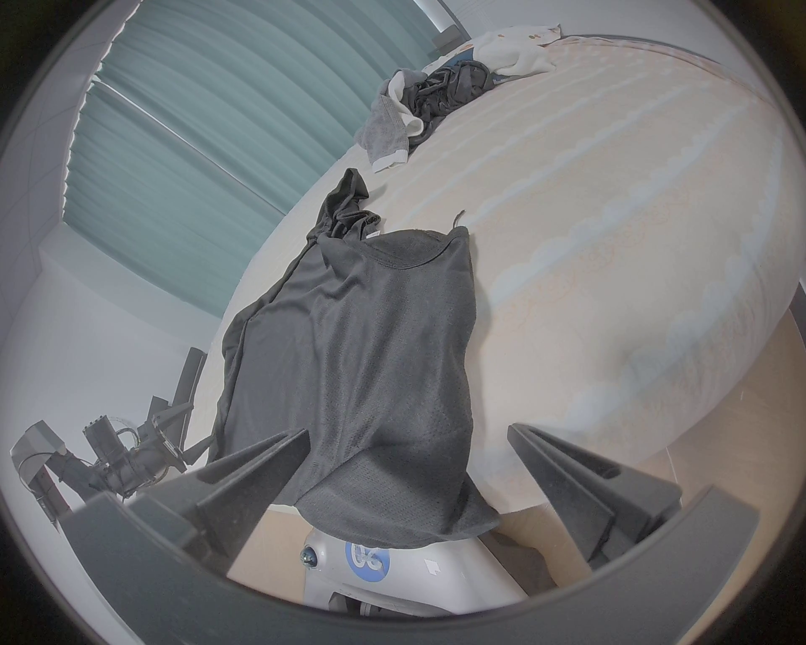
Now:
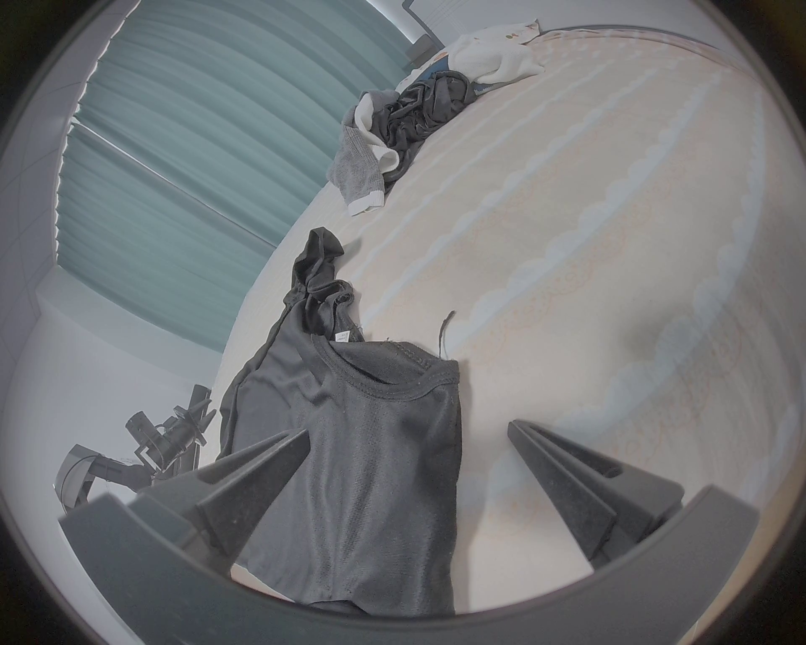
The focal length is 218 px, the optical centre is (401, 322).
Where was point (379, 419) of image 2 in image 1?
[402, 282]
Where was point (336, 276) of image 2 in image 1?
[363, 209]
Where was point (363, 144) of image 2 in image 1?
[394, 111]
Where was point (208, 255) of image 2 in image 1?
[218, 218]
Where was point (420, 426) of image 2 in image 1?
[438, 274]
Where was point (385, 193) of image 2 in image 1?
[409, 153]
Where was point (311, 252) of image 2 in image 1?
[343, 188]
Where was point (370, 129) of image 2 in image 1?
[401, 100]
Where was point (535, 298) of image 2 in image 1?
[521, 196]
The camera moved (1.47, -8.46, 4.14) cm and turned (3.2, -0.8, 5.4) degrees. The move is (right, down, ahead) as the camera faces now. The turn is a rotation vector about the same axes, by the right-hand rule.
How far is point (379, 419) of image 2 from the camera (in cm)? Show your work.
Same point in image 1: (402, 282)
Lens distortion: small
With the camera's turn undone = (402, 282) rotated by (-3.2, 0.8, -5.4) degrees = (402, 294)
Parallax in y = 294 - 419 = -125 px
Pixels from centre = 294 - 322 = -28 px
Depth = (focal length × move down - pixels from centre × move ahead) / parallax = (218 × (-8.46) - (-28) × 4.14) / (-125) = (-1844.28 - (-115.92)) / (-125) = -1728.36 / (-125) = 13.8 cm
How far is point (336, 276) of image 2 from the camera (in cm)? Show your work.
Same point in image 1: (363, 209)
Lens distortion: too large to triangulate
Estimated depth ≈ 28.5 cm
